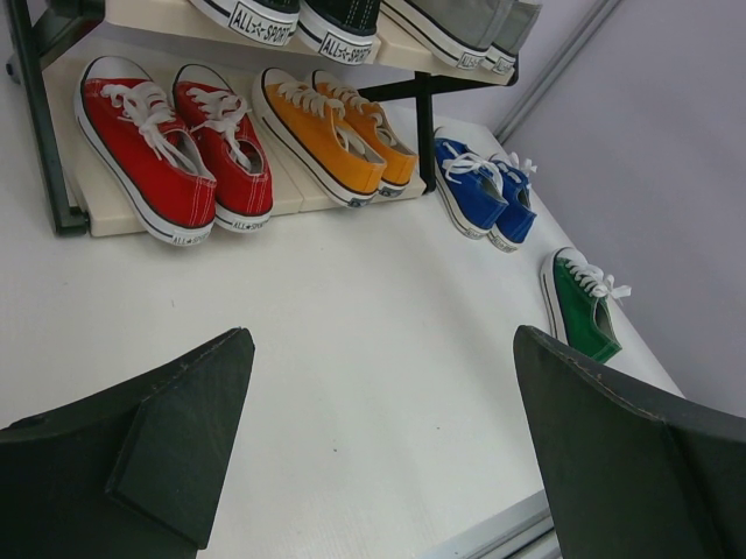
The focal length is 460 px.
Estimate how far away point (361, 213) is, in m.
0.631
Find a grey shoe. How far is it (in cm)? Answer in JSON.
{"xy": [459, 29], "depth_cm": 44.0}
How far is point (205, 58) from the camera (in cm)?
62.5
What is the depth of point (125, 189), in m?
0.428
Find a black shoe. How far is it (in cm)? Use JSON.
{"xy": [338, 28], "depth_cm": 31.2}
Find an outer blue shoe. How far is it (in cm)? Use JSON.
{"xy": [470, 183], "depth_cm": 72.2}
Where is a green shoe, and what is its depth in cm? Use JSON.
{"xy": [576, 288], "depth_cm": 68.8}
